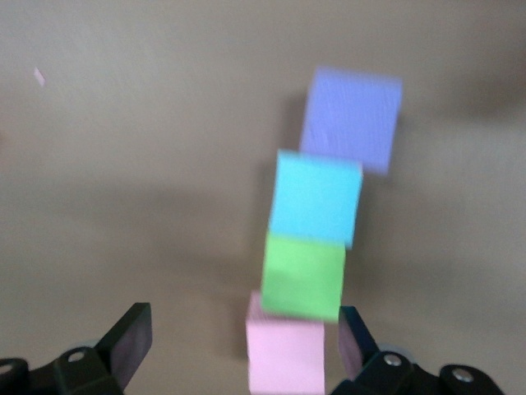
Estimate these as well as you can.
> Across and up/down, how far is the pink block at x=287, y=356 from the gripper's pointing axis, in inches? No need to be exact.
1 to the right; 2 down
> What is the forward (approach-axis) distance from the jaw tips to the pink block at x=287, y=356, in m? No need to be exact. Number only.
0.06
